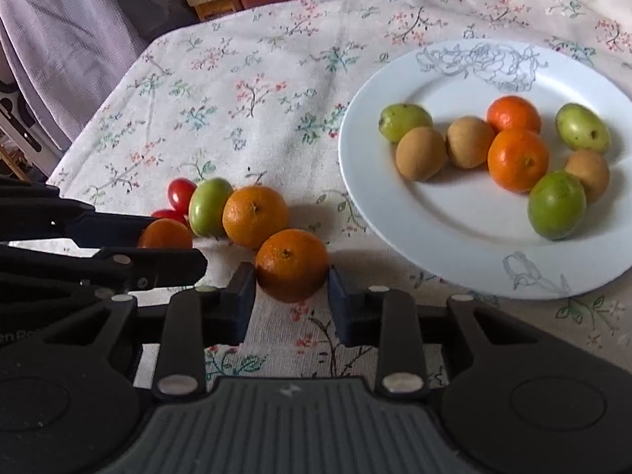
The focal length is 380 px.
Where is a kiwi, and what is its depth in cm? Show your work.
Pixel: (421, 150)
Edge pixels: (420, 126), (420, 180)
Size in pixels = 180 − 126 = 54 px
Physical size ≈ 2.8 cm
Depth = focal length × physical size ÷ size in pixels = 380 × 2.8 ÷ 54 = 19.7 cm
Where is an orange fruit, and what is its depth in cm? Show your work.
Pixel: (293, 262)
Edge pixels: (265, 291), (318, 238)
Size in pixels = √((318 − 265)² + (291 − 238)²) = 75 px
Physical size ≈ 2.9 cm
Depth = focal length × physical size ÷ size in pixels = 380 × 2.9 ÷ 75 = 14.7 cm
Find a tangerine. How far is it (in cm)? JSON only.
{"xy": [510, 111], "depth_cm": 18.2}
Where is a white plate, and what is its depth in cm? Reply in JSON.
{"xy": [464, 230], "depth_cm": 17.2}
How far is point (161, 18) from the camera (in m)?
0.56
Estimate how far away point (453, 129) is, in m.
0.19
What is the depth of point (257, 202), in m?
0.20
